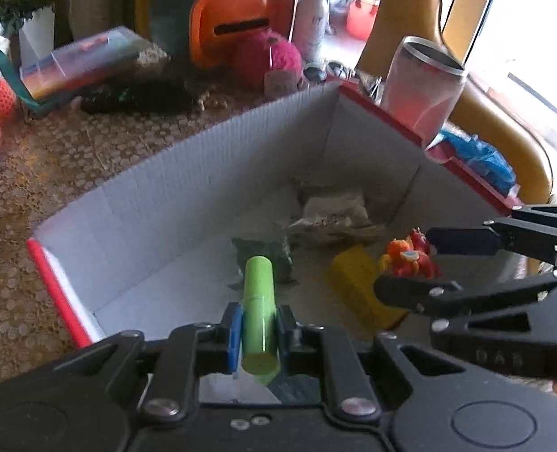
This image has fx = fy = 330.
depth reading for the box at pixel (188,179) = 0.22 m
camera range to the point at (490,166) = 0.34 m
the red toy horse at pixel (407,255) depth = 0.19 m
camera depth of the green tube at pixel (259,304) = 0.14 m
